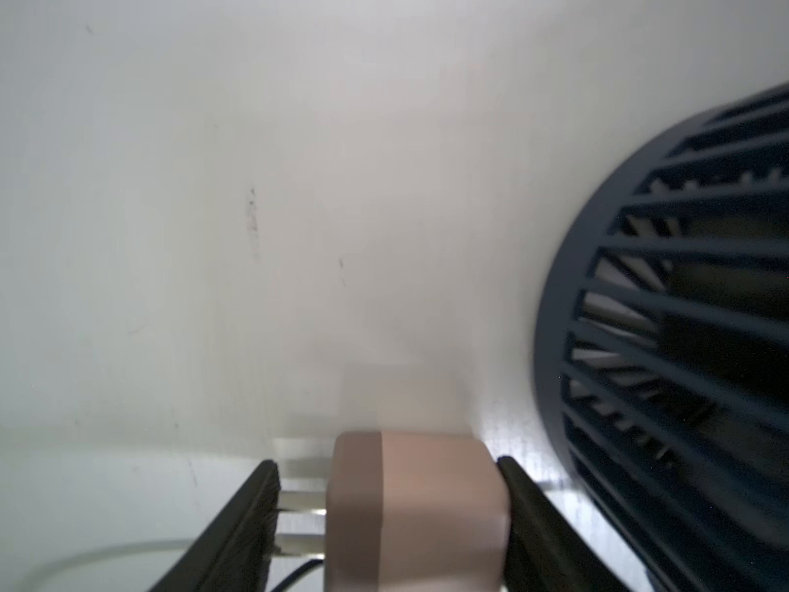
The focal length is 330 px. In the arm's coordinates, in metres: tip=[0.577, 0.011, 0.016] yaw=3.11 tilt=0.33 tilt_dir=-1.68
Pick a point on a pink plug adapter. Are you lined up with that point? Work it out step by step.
Pink plug adapter: at (431, 511)
Going straight down, the gripper lands at: (387, 476)
Error right in the picture ~ 0.009 m
Error up in the picture ~ 0.008 m (measured in the arm's xy plane; from this camera angle, the point appears below the landing spot)
Picture right, in the arm's axes = (cos(yaw), sin(yaw)) = (cos(3.11), sin(3.11)) = (-1.000, 0.032)
Picture up, in the arm's axes = (-sin(yaw), cos(yaw)) = (-0.032, -1.000)
Move = error right * picture right + error up * picture up = 0.009 * (-1.000, 0.032) + 0.008 * (-0.032, -1.000) = (-0.009, -0.008) m
New position = tip + move = (0.577, 0.011) + (-0.009, -0.008) = (0.568, 0.003) m
Distance to move = sqrt((-0.009)**2 + (-0.008)**2) = 0.012 m
Lined up (within 0.02 m)? 0.012 < 0.02, so yes
